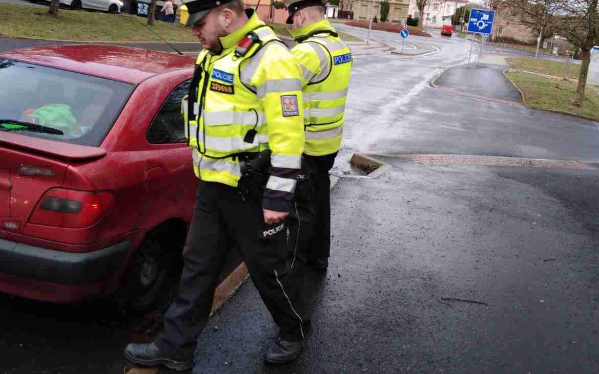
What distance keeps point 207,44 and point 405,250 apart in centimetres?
321

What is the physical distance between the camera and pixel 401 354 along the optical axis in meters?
3.88

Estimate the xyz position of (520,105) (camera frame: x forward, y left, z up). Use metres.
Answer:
(22.12, -7.70, 2.86)

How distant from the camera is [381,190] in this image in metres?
7.70

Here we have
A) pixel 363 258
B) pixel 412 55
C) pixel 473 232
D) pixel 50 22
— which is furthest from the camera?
pixel 412 55

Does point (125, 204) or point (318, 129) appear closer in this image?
point (125, 204)

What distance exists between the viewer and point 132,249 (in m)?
3.58

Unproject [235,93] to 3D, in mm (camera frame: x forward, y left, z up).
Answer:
(3050, 308, 454)

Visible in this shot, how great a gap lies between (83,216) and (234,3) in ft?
4.35

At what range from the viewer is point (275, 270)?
3.31 metres

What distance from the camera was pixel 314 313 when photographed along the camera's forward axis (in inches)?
170

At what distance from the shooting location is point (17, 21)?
22.0 metres

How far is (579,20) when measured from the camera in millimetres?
19624

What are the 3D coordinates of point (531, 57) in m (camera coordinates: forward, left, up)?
(62.57, -22.92, 12.86)

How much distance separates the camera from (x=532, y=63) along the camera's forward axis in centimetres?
5081

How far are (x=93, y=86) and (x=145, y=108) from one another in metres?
0.35

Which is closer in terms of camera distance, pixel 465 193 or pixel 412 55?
pixel 465 193

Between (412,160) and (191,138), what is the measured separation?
6.79m

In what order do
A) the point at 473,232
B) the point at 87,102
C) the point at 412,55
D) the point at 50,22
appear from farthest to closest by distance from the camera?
the point at 412,55
the point at 50,22
the point at 473,232
the point at 87,102

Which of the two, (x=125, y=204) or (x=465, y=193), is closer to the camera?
(x=125, y=204)

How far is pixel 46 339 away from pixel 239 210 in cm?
136

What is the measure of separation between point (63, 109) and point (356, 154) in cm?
619

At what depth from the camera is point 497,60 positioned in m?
50.2
